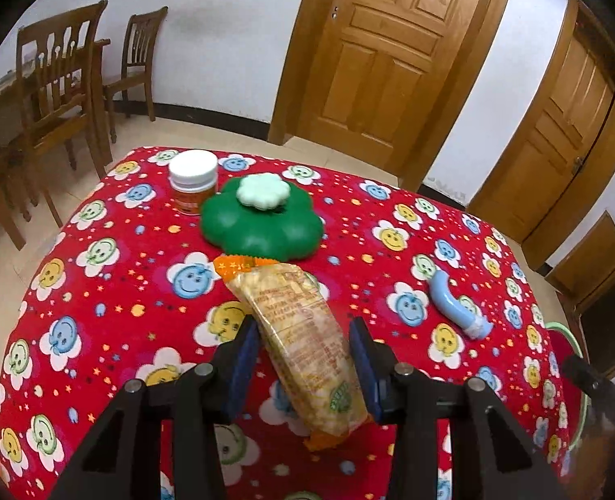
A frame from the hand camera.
What's the depth to the white-capped orange jar at (193, 180)?
~16.9 centimetres
Measure the straight-line distance from the spot at (152, 329) to the green flower-shaped container at (261, 229).
~9.8 centimetres
Estimate depth: the red flowered tablecloth at (119, 298).
~12.8 centimetres
Estimate the depth separation of the green flower-shaped container at (261, 229) relative to the spot at (302, 320).
~5.9 centimetres
The spot at (249, 275) or the light blue curved tube at (458, 304), farther from camera?
the light blue curved tube at (458, 304)
